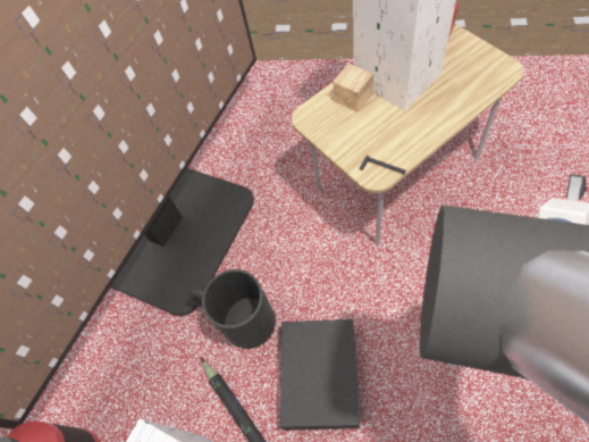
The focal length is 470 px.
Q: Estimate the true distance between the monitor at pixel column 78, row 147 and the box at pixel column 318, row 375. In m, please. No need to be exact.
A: 0.36
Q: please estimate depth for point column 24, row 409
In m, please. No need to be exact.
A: 0.53
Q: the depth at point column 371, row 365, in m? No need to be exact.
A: 0.60
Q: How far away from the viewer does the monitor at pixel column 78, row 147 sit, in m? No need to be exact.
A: 0.48
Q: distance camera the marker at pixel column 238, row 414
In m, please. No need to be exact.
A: 0.57
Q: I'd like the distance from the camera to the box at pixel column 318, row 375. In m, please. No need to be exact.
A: 0.56
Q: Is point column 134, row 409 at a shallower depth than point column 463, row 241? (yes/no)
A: No
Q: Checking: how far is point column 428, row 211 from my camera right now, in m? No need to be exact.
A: 0.69
